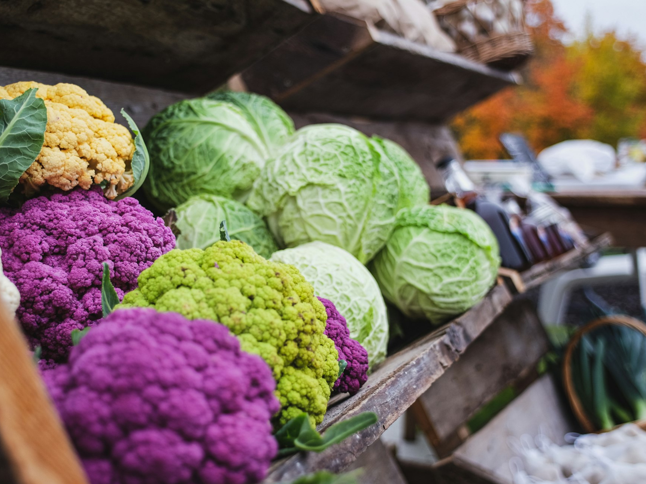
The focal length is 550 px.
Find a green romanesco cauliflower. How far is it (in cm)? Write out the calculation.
Pixel: (252, 314)
Edge pixels: (166, 253), (336, 377)
Apparent size = sqrt((336 - 166)^2 + (377 - 253)^2) = 210 px
Actual size: about 16.2 cm
Depth = focal length * actual size / apparent size = 550 * 16.2 / 210 = 42.4 cm
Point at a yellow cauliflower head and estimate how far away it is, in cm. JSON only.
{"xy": [61, 149], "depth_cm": 49.3}
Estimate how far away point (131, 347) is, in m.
0.341
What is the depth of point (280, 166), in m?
0.685
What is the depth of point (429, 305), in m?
0.702
